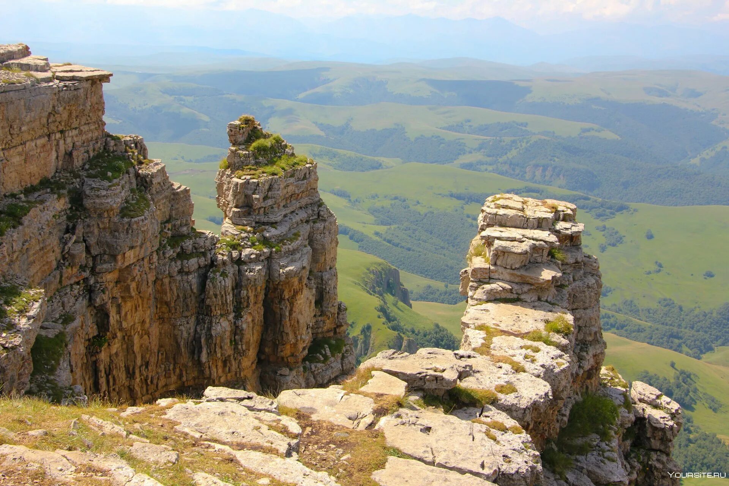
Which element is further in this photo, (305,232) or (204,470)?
(305,232)

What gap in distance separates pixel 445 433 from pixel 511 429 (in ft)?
11.0

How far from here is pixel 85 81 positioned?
35875 millimetres

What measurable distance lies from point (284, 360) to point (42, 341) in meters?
19.1

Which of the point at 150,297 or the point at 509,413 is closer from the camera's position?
the point at 509,413

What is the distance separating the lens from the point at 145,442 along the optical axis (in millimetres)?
19672

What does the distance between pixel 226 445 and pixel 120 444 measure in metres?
3.51

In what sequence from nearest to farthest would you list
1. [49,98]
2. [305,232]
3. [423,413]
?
[423,413] < [49,98] < [305,232]

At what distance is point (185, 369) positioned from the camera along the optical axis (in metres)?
42.2

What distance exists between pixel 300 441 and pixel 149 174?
74.2 ft

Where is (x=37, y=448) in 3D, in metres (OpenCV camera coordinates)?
(-9.18, 5.77, 17.55)

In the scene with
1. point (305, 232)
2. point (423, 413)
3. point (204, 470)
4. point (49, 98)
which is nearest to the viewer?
point (204, 470)

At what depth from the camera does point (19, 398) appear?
939 inches

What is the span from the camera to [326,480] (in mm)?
20016

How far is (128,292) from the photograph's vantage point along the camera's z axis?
1470 inches

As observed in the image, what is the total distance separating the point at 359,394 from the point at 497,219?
1939 cm

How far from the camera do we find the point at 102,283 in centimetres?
3566

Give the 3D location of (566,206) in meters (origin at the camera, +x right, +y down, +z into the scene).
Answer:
(14.60, -2.65, 45.25)

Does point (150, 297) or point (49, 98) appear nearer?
point (49, 98)

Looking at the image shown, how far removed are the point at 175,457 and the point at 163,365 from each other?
939 inches

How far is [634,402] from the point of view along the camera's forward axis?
4216 centimetres

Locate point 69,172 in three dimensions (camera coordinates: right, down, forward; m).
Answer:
(-16.61, -3.96, 35.19)

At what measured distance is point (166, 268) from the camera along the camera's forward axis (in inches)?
1571
